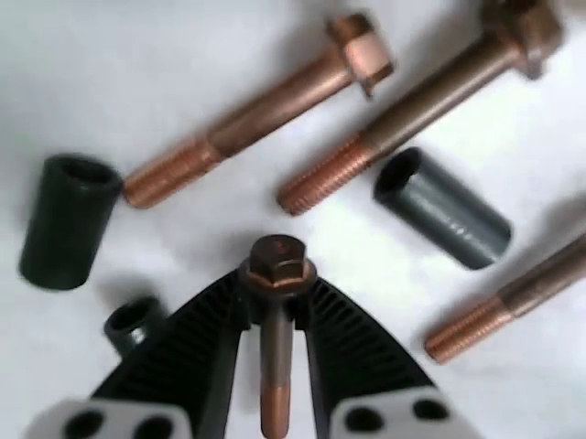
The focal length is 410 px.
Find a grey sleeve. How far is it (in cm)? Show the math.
Position in the image: (444, 210)
Opposite edges: (385, 165), (504, 254)
Size in the image = √((504 - 385)² + (254 - 165)²) = 149 px
Real size ≈ 3.9 cm
Distance = focal length · real size / size in the image = 410 · 3.9 / 149 = 10.7 cm
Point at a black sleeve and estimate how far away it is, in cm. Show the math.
Position in the image: (69, 219)
Opposite edges: (53, 289), (88, 156)
Size in the image = √((88 - 53)² + (289 - 156)²) = 138 px
Real size ≈ 3.7 cm
Distance = focal length · real size / size in the image = 410 · 3.7 / 138 = 11.0 cm
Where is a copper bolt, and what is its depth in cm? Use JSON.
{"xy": [276, 347], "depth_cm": 11.9}
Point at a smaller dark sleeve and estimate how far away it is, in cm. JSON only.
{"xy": [133, 320], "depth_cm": 12.9}
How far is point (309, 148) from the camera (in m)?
0.12
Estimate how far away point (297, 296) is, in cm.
11.2
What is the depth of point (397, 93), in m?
0.11
